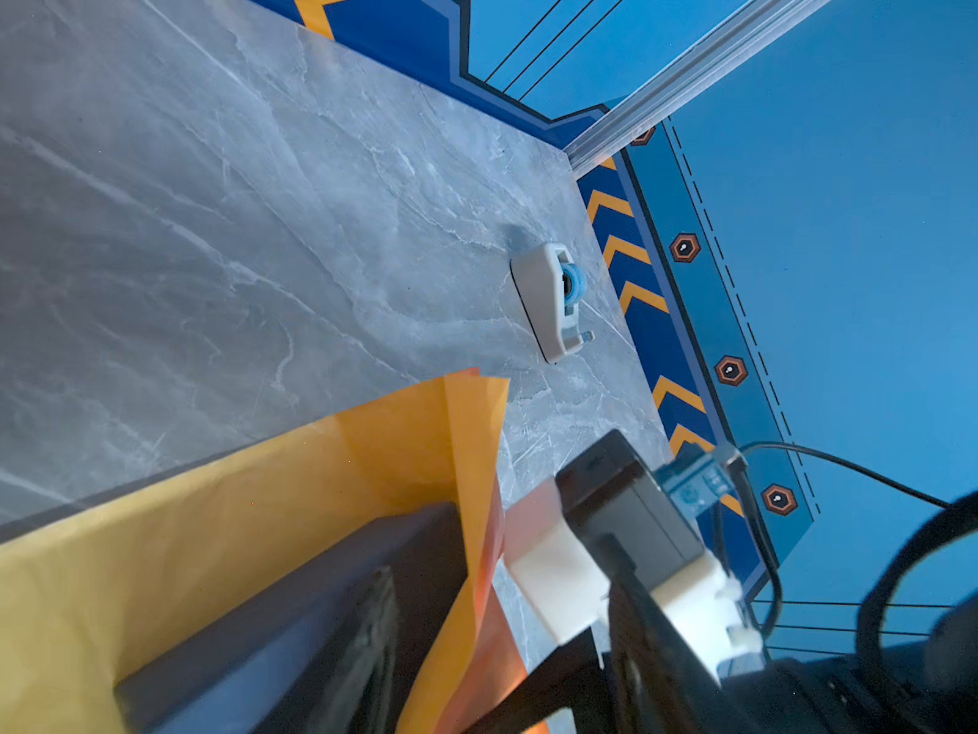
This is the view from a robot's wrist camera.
* **the dispenser along-axis offset from the fingertips (centimeters):** 35.6
